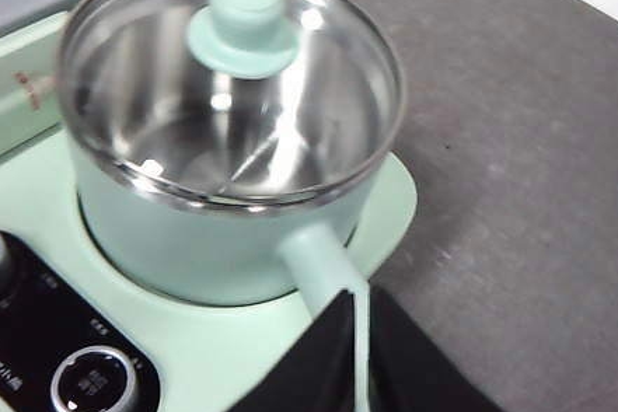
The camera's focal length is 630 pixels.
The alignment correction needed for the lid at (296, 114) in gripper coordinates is 1.3 in left and 1.1 in down.
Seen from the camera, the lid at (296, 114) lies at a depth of 13.4 in.
